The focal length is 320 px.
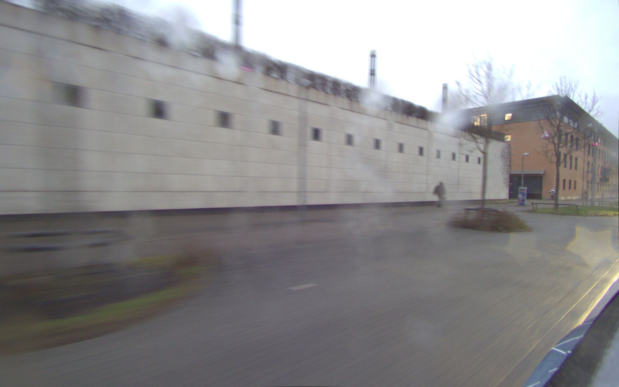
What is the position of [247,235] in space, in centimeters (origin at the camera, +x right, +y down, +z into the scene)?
(-139, 106, 772)

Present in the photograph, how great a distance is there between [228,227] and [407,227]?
18.6ft

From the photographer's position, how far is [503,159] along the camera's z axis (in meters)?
31.0

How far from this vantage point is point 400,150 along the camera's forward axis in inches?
785

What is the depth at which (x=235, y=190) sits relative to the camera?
1278 cm

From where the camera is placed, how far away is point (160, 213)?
1094 centimetres

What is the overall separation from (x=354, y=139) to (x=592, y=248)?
11097 millimetres

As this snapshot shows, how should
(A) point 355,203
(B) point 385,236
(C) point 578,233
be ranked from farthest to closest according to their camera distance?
(A) point 355,203, (C) point 578,233, (B) point 385,236

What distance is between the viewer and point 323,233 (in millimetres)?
8490

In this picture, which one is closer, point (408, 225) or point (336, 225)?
point (336, 225)

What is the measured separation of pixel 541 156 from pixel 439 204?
117 feet

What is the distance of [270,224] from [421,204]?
14470 mm

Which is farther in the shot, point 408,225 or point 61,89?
point 408,225

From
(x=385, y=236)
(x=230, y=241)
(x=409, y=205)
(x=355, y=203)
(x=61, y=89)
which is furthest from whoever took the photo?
(x=409, y=205)

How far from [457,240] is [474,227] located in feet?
10.4

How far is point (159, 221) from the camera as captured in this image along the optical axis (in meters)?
9.34

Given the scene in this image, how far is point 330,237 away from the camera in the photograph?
800cm

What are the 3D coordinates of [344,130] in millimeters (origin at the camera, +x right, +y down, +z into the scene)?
(2019, -2975, 16709)

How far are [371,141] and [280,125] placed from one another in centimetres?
634

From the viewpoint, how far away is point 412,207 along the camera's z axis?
60.2ft

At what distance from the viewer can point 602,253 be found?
7513 millimetres

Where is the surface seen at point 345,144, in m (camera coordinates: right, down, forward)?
(2.11, -2.30, 16.82)

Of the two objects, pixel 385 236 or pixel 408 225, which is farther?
pixel 408 225
